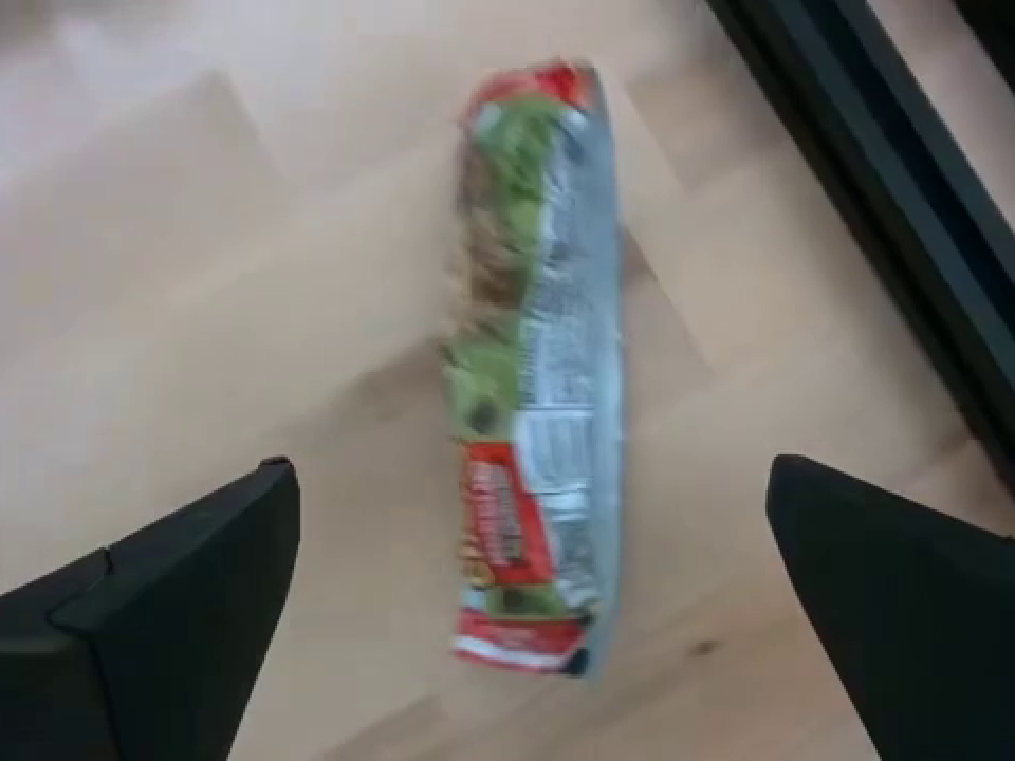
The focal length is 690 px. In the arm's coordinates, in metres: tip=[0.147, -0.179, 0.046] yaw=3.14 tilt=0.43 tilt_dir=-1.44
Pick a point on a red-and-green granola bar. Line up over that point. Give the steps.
Red-and-green granola bar: pixel (536, 485)
Where the gripper would land: (549, 473)
Gap right in the picture ≈ -0.003 m
Gap up in the picture ≈ -0.003 m
Picture right, in the arm's axes = (cos(yaw), sin(yaw)) = (cos(3.14), sin(3.14)) = (-1.000, 0.002)
Picture up, in the arm's axes = (-sin(yaw), cos(yaw)) = (-0.002, -1.000)
Move = gap right × picture right + gap up × picture up = -0.003 × (-1.000, 0.002) + (-0.003) × (-0.002, -1.000) = (0.003, 0.003) m
Goal = tip + move = (0.147, -0.179) + (0.003, 0.003) = (0.150, -0.176) m
Distance to move = √(0.003² + 0.003²) = 0.004 m
Lined up before moving (within 0.02 m)? 0.004 < 0.02, so yes
